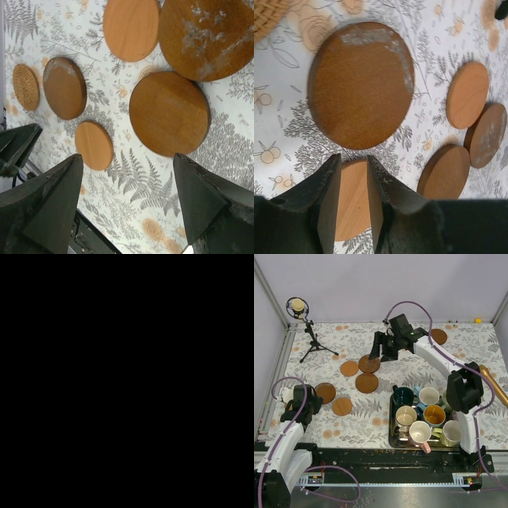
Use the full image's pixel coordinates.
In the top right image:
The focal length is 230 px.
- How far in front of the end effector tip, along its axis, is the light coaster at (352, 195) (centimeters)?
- 1.3 centimeters more.
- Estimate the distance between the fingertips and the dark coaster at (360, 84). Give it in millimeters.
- 68 millimeters from the fingertips.
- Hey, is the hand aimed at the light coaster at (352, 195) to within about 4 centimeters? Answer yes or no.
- No.
